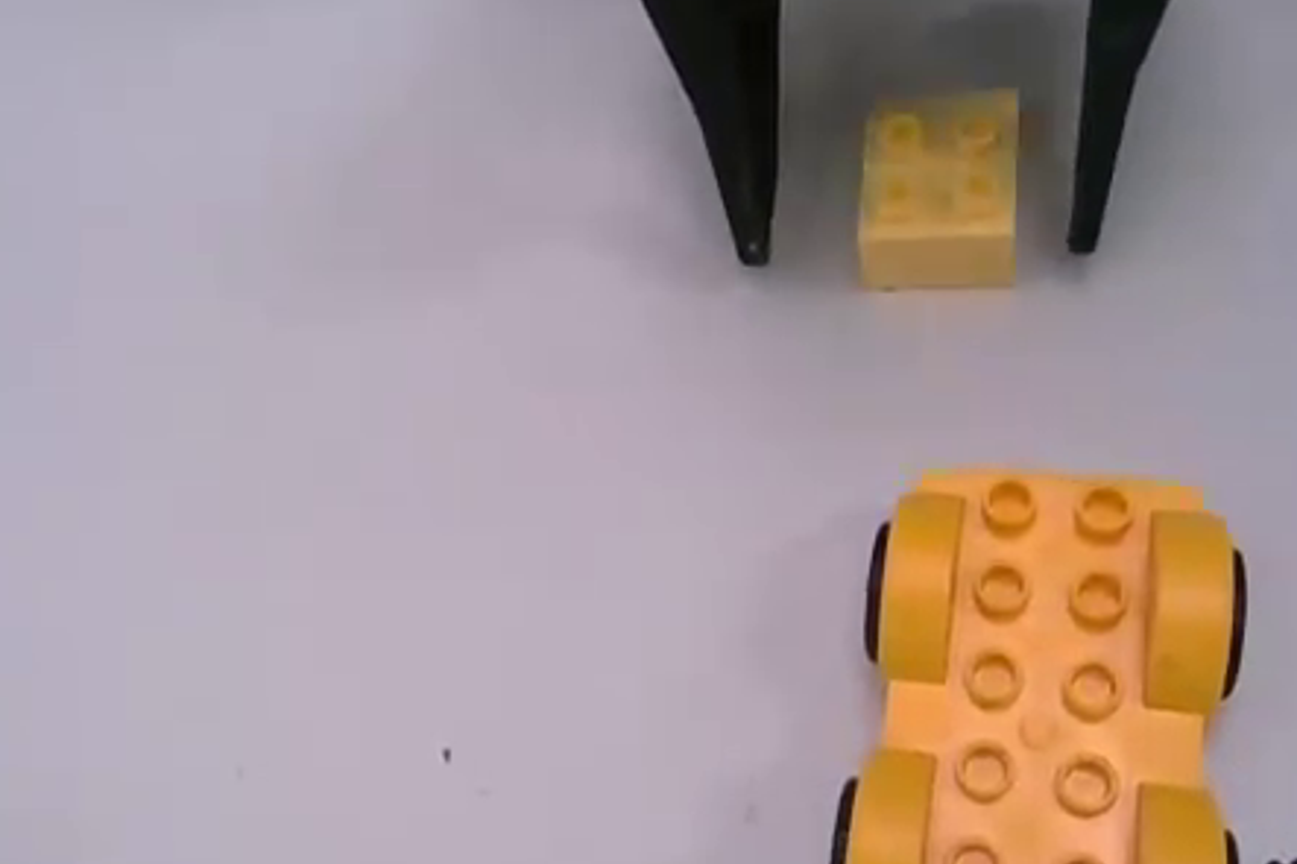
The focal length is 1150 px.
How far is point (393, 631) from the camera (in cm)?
24.8
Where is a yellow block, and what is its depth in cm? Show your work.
Pixel: (938, 226)
Endpoints: (938, 101), (938, 285)
Span in pixels = 285 - 101 = 184 px
Actual span ≈ 4.0 cm
Distance = focal length × actual span / span in pixels = 1150 × 4.0 / 184 = 25.0 cm
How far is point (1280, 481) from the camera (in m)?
0.21
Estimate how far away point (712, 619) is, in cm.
23.1
